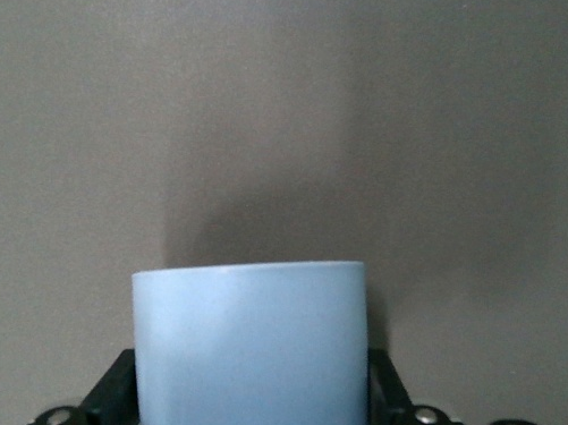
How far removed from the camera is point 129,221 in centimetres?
18.6

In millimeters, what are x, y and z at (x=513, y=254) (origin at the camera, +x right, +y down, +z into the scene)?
(96, 18, 184)

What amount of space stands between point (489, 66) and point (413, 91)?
1.28 inches

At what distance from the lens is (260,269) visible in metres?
0.112

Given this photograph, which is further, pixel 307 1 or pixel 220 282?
pixel 307 1

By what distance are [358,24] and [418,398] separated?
0.159 metres

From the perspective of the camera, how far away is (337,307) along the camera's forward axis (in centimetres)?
12.2

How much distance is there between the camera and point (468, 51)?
0.594 ft

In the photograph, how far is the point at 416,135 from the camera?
0.183 metres

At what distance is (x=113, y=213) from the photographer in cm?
18.6

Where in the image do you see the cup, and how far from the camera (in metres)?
[248,362], 0.111 metres

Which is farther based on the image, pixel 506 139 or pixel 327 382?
pixel 506 139

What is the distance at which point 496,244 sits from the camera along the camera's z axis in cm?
18.4

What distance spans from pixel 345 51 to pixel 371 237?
78 millimetres

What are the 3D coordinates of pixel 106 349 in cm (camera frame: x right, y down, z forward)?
(-7.8, 6.0, 18.8)

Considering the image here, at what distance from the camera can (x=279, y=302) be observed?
113 mm

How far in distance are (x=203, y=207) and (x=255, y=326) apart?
3.33 inches
